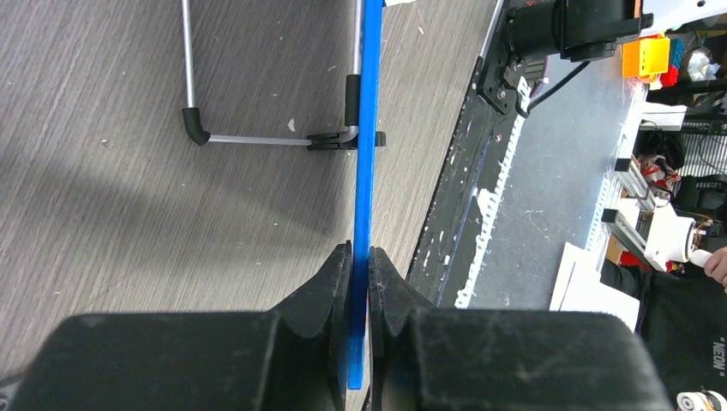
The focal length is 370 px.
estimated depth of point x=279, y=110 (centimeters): 30
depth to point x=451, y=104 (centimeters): 43
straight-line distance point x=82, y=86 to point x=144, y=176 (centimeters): 6
